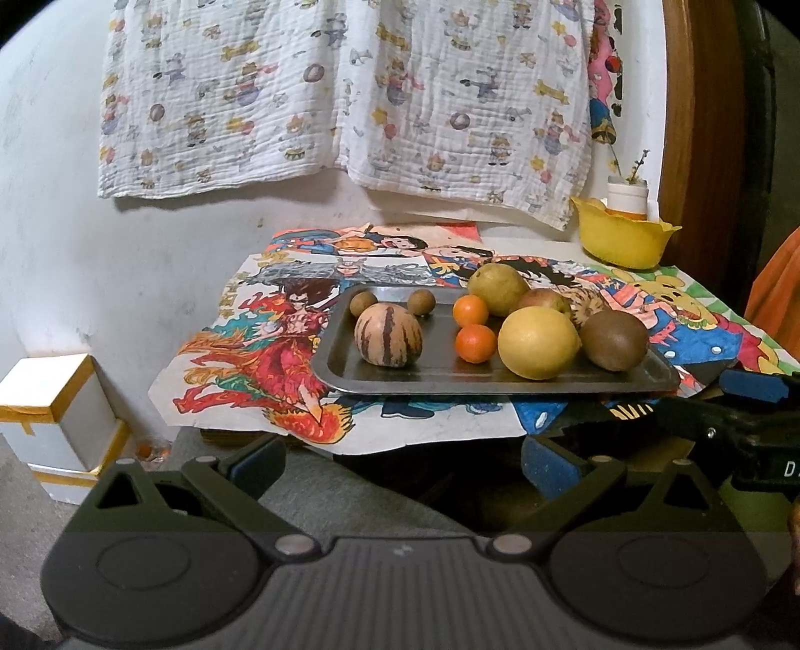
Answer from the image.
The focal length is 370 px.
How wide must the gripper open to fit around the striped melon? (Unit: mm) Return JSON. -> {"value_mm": 51}
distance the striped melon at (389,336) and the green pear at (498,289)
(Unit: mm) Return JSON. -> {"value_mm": 141}
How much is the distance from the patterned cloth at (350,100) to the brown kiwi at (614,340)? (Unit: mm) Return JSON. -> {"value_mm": 523}
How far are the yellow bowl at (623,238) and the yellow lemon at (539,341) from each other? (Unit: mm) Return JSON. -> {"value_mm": 441}
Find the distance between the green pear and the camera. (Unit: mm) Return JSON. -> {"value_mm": 350}
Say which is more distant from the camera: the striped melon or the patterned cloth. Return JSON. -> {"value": "patterned cloth"}
